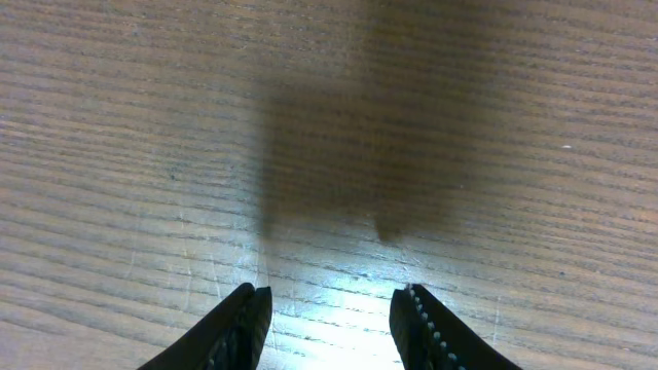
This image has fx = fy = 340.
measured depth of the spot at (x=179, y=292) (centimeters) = 12.5
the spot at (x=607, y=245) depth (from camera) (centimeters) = 11.5
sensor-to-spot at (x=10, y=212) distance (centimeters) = 12.2
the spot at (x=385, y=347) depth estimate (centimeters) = 12.5
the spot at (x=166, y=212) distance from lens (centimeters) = 12.0
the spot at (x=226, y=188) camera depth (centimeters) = 11.7
